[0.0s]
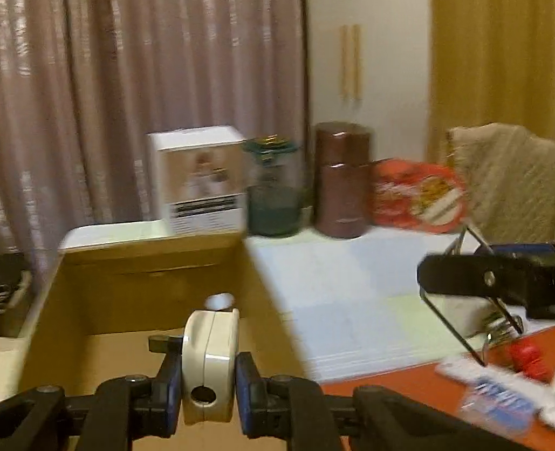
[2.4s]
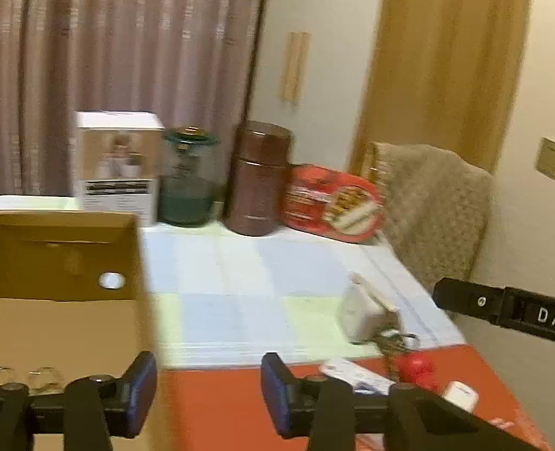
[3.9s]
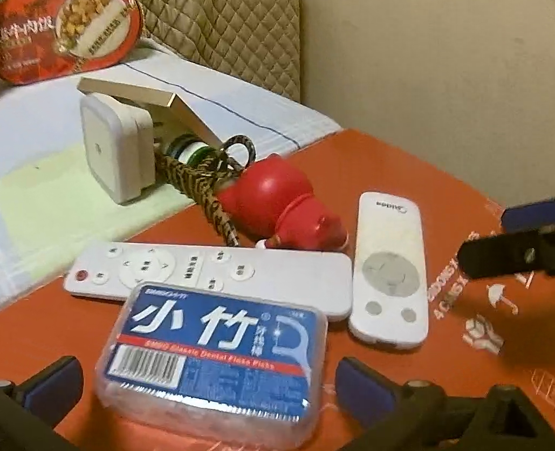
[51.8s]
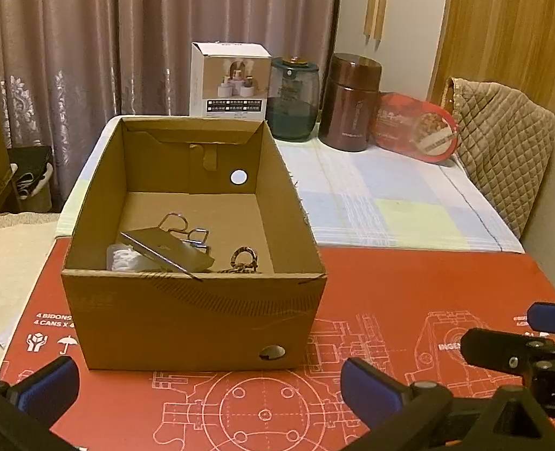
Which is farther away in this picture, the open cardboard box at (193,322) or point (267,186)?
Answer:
point (267,186)
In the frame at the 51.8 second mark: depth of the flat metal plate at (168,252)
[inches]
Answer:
16.1in
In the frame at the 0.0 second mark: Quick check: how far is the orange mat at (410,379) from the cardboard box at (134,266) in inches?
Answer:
13.5in
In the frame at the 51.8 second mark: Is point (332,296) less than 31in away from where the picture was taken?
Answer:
yes
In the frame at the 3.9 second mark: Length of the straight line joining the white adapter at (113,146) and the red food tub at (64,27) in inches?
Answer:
12.6in
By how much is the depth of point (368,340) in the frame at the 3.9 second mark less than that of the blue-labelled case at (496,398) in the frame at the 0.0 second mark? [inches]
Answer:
6.9in
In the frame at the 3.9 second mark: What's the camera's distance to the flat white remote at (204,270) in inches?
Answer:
7.5in
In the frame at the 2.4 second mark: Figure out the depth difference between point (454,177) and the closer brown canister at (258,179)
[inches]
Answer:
9.5in
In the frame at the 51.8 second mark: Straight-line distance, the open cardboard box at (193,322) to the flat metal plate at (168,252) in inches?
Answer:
4.4in
